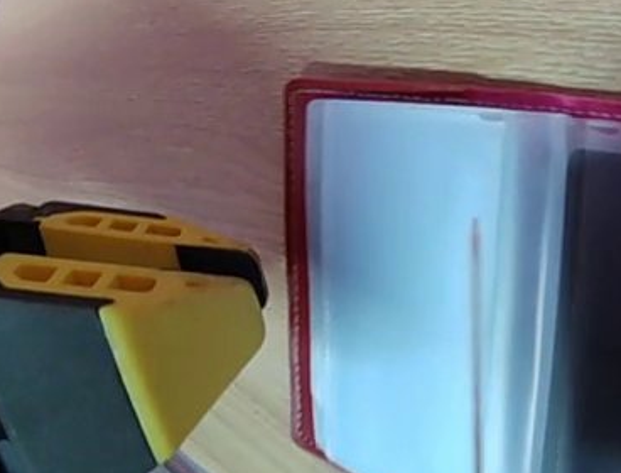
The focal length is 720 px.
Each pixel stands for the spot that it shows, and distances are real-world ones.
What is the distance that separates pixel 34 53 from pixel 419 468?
13.22 inches

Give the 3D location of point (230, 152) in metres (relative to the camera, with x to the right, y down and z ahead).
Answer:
(-0.026, -0.026, 0.222)

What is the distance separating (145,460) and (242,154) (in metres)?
0.104

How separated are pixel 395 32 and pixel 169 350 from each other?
3.41 inches

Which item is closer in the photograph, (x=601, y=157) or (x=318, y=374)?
(x=601, y=157)

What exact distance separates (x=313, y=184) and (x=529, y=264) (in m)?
0.065

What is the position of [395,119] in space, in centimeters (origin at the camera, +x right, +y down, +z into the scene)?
(1.8, -2.5, 15.3)

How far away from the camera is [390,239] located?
15.9 centimetres

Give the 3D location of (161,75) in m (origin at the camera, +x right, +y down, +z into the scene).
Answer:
(-0.057, -0.058, 0.254)

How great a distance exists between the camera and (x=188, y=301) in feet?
0.482

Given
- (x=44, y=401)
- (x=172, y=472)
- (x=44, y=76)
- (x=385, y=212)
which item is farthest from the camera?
(x=44, y=76)

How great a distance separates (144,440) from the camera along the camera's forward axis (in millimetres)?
142

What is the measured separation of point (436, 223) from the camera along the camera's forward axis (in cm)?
14.8

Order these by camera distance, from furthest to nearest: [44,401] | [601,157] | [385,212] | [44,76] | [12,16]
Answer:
1. [12,16]
2. [44,76]
3. [385,212]
4. [44,401]
5. [601,157]

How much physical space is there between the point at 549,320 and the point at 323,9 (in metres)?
0.100

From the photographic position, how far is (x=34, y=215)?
0.606 ft

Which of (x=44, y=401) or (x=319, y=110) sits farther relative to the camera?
(x=319, y=110)

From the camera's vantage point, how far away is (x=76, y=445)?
141mm

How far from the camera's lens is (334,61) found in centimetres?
17.8

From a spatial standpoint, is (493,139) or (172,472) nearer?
(493,139)

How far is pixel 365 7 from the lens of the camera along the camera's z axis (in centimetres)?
16.7

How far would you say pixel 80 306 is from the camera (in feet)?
0.440

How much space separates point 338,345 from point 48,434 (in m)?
0.077
